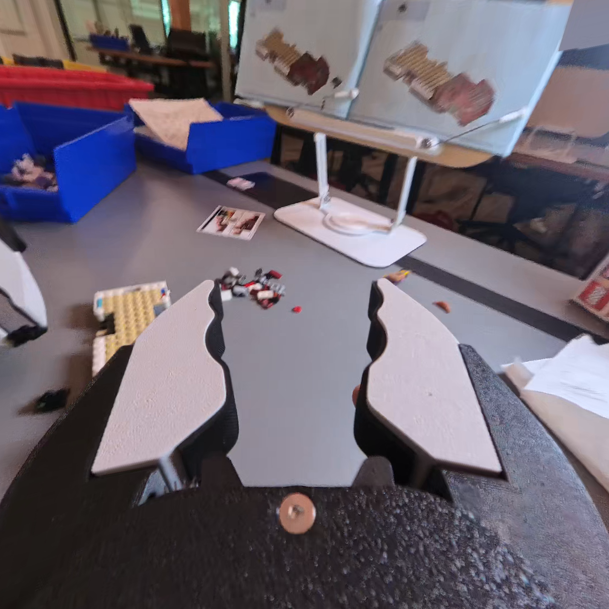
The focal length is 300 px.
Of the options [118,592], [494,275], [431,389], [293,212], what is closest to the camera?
[118,592]

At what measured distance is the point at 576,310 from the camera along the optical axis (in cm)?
40.5

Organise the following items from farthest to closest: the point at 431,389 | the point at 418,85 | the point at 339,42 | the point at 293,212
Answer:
the point at 293,212
the point at 339,42
the point at 418,85
the point at 431,389

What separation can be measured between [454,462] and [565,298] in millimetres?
488

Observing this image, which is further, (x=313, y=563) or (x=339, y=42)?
(x=339, y=42)

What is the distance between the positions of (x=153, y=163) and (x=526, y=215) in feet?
8.273

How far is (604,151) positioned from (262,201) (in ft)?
6.017

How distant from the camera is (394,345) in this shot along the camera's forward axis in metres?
0.091

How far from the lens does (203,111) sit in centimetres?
74.7

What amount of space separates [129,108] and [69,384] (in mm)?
676

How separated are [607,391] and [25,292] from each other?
1.445 ft

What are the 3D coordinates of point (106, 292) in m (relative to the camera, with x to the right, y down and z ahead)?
(-0.193, -0.012, 0.290)

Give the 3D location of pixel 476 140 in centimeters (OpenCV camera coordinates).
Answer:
(18.4, -17.7, 33.0)

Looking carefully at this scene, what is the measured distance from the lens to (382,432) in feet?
0.226

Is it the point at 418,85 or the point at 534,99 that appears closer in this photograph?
the point at 534,99

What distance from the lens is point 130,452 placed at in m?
0.062

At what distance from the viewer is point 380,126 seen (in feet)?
1.205

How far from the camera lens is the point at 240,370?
0.867ft

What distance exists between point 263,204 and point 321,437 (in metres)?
0.445

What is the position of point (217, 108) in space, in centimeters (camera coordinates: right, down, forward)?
(-24.3, -54.1, 82.4)

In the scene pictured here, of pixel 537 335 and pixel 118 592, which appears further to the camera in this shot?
pixel 537 335

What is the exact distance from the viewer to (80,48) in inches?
182.02

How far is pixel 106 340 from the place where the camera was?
0.247 metres
